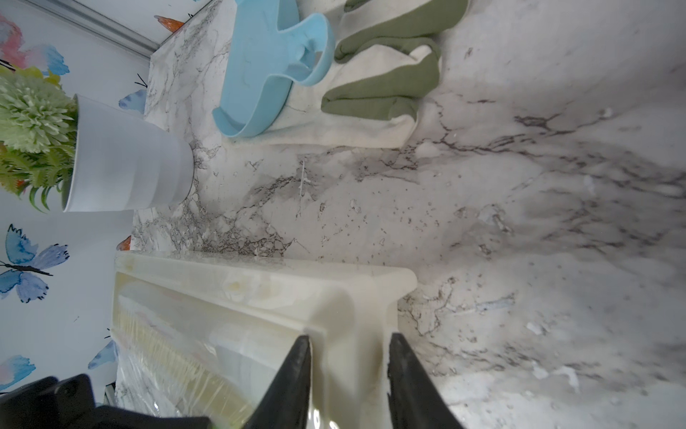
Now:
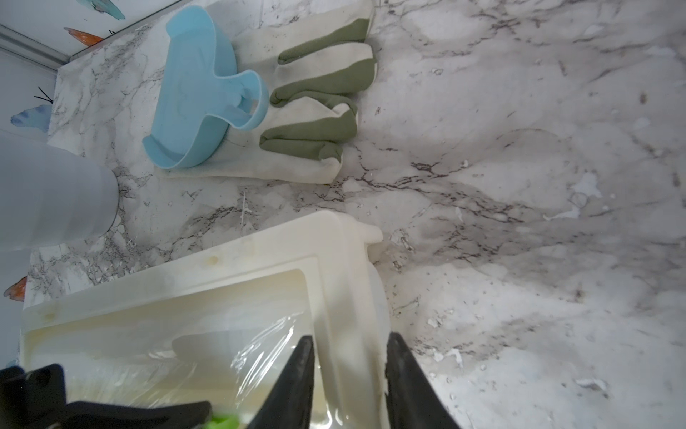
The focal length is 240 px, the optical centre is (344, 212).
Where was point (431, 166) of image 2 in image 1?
[547, 120]
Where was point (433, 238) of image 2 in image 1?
[543, 218]
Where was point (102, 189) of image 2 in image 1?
[180, 160]
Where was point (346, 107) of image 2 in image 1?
[427, 50]
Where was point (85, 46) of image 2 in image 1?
[170, 33]
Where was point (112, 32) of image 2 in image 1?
[190, 15]
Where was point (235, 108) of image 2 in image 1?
[298, 64]
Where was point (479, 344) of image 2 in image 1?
[611, 367]
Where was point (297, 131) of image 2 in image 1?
[364, 87]
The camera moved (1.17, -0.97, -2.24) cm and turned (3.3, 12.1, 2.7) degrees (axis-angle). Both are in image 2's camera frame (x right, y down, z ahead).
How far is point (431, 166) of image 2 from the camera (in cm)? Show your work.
Same point in image 1: (547, 120)
Lens distortion: small
Without the rotation = (547, 120) rotated by (-3.3, -12.1, -2.7) degrees = (466, 140)
Parallax in x = 466 - 431 = 35 px
Pixels from centre = 466 - 344 = 122 px
Depth = (focal length * move right - pixels from centre * move ahead) / parallax = (240 * 1.17 - 122 * (-2.24)) / 35 = (280.8 - (-273.28)) / 35 = 554.08 / 35 = 15.8 cm
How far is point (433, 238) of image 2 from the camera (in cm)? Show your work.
Same point in image 1: (543, 218)
Lens distortion: small
Without the rotation = (543, 218) rotated by (-3.3, -12.1, -2.7) degrees = (470, 223)
Parallax in x = 470 - 433 = 37 px
Pixels from centre = 470 - 344 = 126 px
Depth = (focal length * move right - pixels from centre * move ahead) / parallax = (240 * 1.17 - 126 * (-2.24)) / 37 = (280.8 - (-282.24)) / 37 = 563.04 / 37 = 15.2 cm
